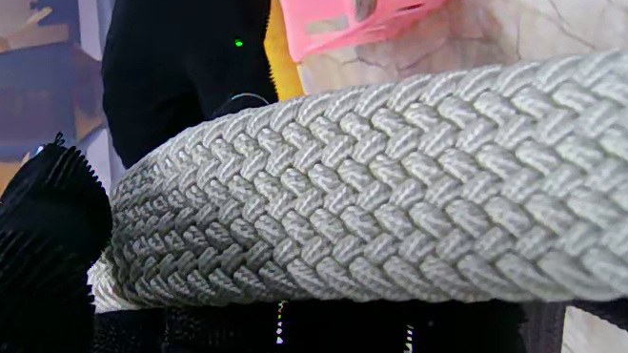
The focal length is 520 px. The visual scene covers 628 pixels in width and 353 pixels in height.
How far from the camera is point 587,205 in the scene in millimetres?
68

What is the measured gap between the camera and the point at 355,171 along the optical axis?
78 mm

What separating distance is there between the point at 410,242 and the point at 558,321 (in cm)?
26.3

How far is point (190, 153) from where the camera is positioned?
9.2 cm

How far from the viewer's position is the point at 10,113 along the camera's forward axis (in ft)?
1.759

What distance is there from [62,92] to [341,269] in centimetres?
58.5

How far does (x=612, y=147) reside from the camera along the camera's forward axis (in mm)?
68

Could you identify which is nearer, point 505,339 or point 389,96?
point 389,96

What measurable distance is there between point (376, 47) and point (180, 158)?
40.2 cm

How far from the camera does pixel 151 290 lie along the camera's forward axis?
0.097 metres

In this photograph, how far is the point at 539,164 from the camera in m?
0.070

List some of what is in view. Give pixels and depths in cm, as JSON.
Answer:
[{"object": "braided strap", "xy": [459, 174], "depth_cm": 7.3}]

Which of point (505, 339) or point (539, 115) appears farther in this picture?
point (505, 339)

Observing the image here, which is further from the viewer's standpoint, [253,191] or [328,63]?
[328,63]

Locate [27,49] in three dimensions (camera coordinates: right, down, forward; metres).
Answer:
(-0.353, -0.160, 0.596)

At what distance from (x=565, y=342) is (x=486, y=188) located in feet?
0.894

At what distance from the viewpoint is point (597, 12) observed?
0.257 meters

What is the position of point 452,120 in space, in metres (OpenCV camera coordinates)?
(0.018, -0.007, 0.075)
